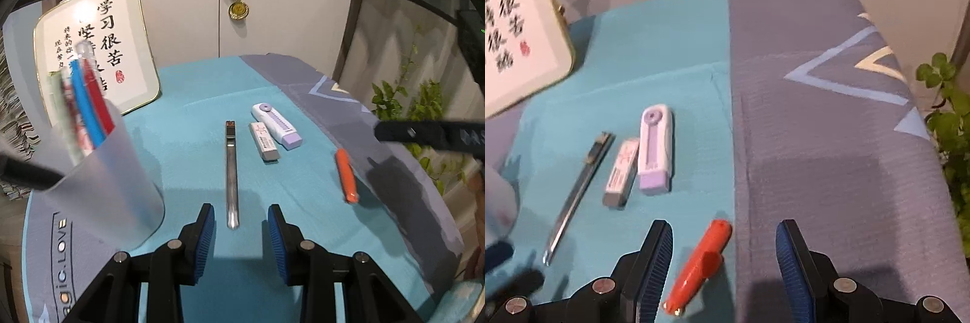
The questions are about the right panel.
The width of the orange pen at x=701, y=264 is 1.8 cm.
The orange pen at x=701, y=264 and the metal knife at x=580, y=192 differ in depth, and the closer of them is the orange pen.
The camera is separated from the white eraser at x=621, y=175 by 21.9 cm.
